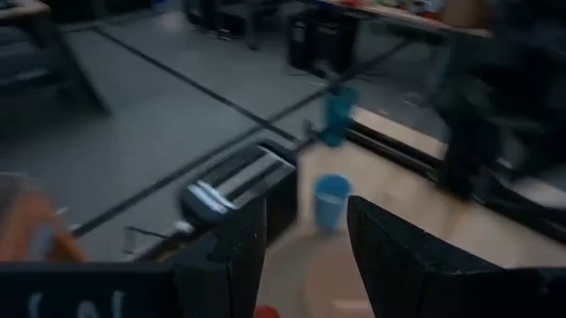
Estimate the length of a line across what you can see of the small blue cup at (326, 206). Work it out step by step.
Physical size ~ 11.5 cm
Edge pixels: (320, 227), (336, 175)
Size in pixels = sqrt((336 - 320)**2 + (227 - 175)**2) = 54 px
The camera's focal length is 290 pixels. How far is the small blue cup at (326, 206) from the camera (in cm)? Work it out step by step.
Depth = focal length * physical size / size in pixels = 290 * 11.5 / 54 = 61.8 cm
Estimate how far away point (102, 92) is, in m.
2.808
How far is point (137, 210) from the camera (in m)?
1.703
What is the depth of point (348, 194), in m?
0.567
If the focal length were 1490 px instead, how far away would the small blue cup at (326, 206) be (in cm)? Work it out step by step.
Depth = focal length * physical size / size in pixels = 1490 * 11.5 / 54 = 317.3 cm
